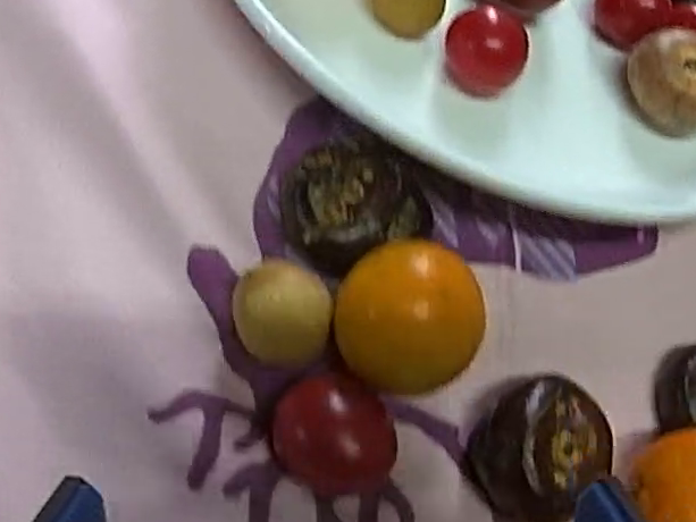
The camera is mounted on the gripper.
Q1. If the image were flipped horizontally, which would be further left, the brown speckled round fruit near (677,80) or the orange-yellow round fruit near (409,317)? Format: JSON
A1. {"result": "the brown speckled round fruit"}

Q2. If the arm picks up the brown speckled round fruit near (677,80) and sets it down on the dark wrinkled passion fruit near (355,200), is its sideways motion in the image leftward? Format: JSON
A2. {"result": "yes"}

Q3. A curtain is raised over the photo from its bottom edge. Which of the red round fruit near (333,434) or the pale tan fruit near (284,313) gets covered first? Format: JSON
A3. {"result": "the red round fruit"}

